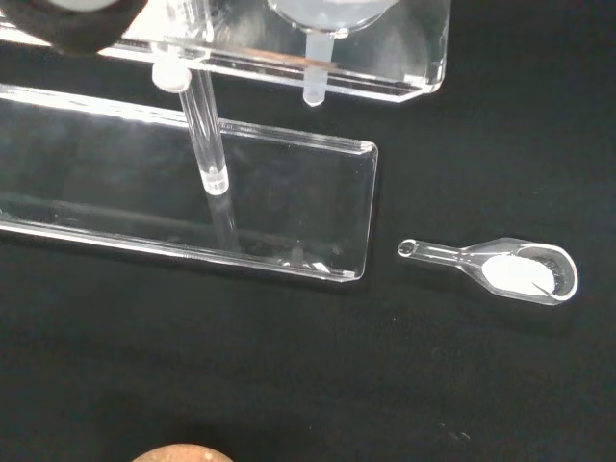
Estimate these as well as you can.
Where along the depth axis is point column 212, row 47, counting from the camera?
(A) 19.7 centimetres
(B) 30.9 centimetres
A
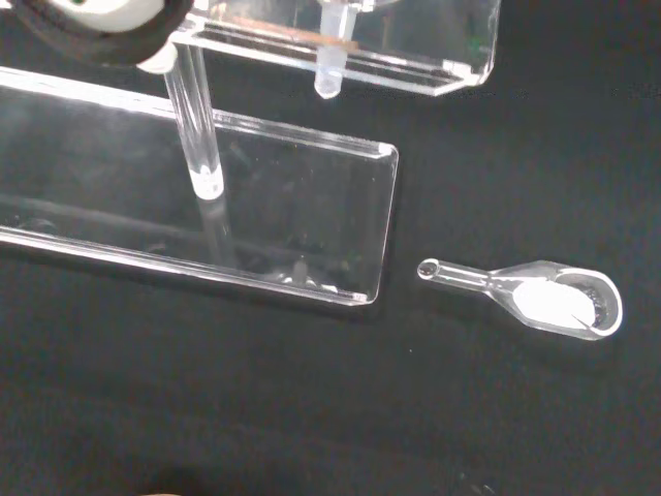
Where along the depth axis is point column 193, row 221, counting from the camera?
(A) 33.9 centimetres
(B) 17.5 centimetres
A
